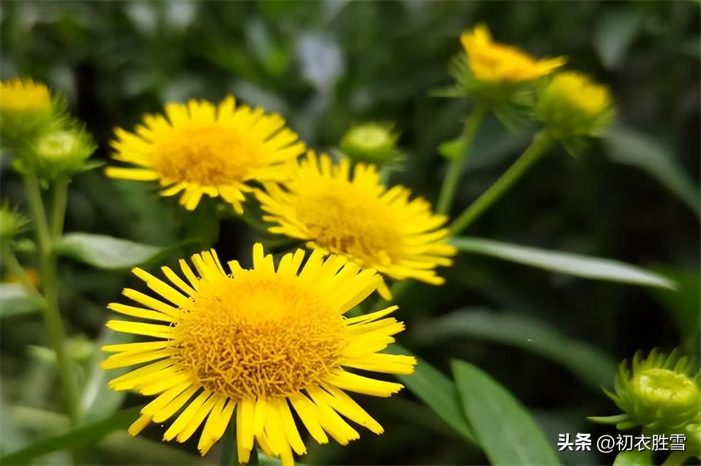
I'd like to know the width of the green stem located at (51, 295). 2 mm
